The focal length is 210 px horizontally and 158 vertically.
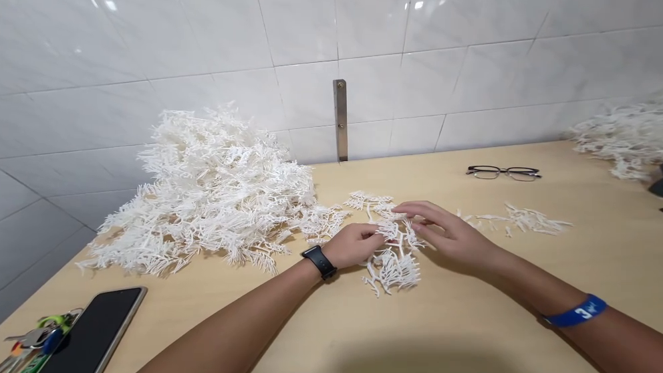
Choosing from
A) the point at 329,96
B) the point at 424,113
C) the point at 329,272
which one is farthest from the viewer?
the point at 424,113

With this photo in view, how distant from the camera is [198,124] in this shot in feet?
1.250

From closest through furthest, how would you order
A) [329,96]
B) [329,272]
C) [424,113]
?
[329,272], [329,96], [424,113]

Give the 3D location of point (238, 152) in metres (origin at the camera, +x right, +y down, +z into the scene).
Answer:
(-0.162, -0.079, 0.349)

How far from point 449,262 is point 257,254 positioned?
11.82 inches

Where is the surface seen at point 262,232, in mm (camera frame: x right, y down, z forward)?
(-131, 114, 394)

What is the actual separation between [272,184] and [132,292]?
0.314 m

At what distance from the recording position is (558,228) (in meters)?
0.429

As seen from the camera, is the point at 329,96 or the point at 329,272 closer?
the point at 329,272

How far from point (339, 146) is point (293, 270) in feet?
1.599

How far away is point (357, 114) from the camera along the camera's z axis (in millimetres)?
590

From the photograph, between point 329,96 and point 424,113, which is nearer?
point 329,96

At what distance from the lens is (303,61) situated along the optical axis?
18.02 inches

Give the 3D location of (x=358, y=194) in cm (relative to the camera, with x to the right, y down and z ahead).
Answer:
(5.8, 2.4, 49.4)

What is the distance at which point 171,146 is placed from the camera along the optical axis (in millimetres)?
351

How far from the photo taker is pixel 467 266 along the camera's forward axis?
12.12 inches

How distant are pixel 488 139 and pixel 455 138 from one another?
0.118 metres

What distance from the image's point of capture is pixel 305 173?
436mm

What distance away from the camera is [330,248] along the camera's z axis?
1.060 feet

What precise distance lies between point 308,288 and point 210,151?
1.046 ft

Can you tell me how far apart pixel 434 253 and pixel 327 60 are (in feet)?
1.804

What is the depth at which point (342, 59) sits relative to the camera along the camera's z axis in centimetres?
47.2
